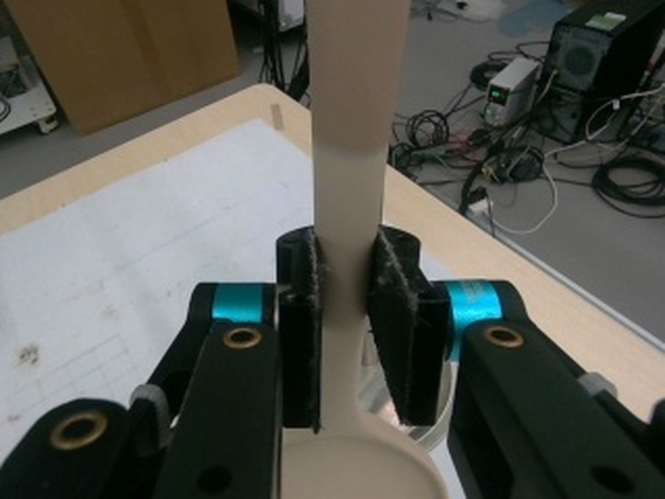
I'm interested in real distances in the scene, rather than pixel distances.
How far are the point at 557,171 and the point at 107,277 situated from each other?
1.410 meters

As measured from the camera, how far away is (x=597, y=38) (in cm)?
128.6

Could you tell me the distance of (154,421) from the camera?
0.206ft

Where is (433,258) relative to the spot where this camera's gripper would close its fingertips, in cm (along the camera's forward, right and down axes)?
(30.2, 9.0, 0.2)

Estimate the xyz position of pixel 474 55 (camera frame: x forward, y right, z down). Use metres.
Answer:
(1.972, 0.603, -0.829)

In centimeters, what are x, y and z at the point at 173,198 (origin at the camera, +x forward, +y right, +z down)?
(48.9, -17.6, -5.6)

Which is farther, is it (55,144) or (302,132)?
(55,144)

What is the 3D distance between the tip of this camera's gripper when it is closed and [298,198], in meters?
0.371

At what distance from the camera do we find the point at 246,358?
0.063 metres

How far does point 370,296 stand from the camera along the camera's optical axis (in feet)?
0.354

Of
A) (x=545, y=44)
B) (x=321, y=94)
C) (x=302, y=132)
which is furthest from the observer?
(x=545, y=44)

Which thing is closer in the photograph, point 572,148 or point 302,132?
point 302,132

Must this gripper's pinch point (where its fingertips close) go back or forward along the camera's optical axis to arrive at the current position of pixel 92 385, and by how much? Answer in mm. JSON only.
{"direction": "forward", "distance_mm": 233}

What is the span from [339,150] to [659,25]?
1770 mm

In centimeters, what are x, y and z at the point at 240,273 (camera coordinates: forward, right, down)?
(41.4, -8.6, 2.2)

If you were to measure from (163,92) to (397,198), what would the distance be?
1.651 metres

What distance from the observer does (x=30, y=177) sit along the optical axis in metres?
1.584

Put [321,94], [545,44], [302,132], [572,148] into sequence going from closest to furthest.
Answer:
[321,94]
[302,132]
[572,148]
[545,44]

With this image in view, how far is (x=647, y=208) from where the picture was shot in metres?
1.334

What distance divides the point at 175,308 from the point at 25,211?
273 millimetres

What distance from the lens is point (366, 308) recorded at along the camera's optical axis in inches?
4.53

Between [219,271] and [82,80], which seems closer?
[219,271]

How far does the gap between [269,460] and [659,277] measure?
4.599ft

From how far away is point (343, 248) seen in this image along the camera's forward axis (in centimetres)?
10.4

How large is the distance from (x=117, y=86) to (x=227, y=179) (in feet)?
4.931

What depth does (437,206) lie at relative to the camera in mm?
473

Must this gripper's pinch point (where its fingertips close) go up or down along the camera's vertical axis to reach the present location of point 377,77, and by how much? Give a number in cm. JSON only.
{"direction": "up", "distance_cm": 3.7}
